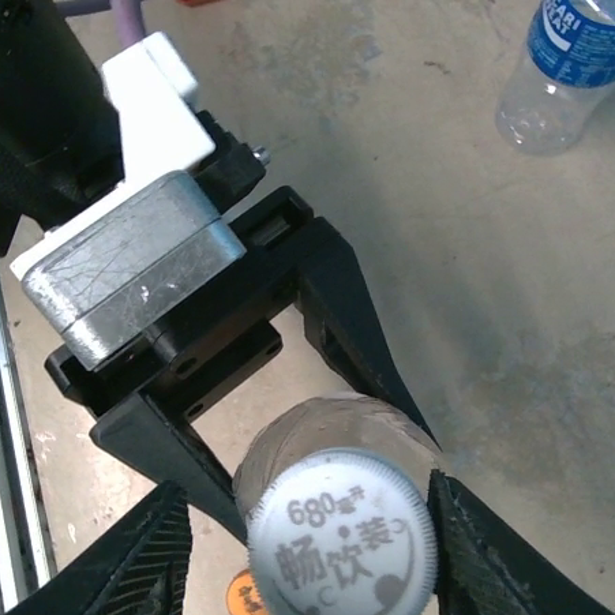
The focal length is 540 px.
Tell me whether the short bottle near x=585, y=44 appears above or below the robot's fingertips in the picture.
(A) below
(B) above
(B) above

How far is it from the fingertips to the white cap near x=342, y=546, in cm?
1.7 cm.

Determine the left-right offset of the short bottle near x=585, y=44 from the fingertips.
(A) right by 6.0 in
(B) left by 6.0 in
(A) right by 6.0 in

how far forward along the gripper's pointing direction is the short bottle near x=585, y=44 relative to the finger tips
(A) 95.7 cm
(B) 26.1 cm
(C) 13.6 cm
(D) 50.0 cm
(B) 26.1 cm

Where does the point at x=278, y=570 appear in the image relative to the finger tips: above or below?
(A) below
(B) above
(A) below

